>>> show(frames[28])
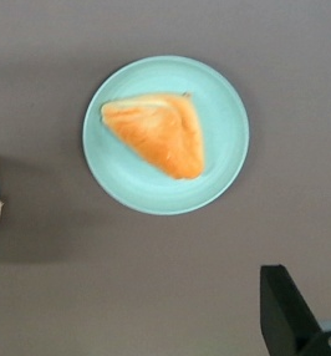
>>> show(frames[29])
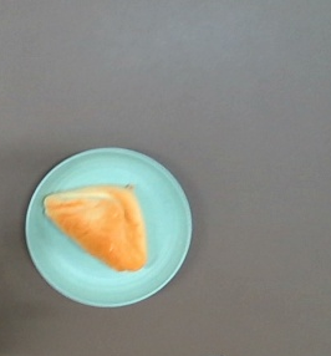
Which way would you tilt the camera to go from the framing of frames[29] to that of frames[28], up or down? Down
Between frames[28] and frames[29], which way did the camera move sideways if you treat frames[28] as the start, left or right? Right
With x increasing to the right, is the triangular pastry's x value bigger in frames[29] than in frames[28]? No
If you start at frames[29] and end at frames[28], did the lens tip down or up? Down
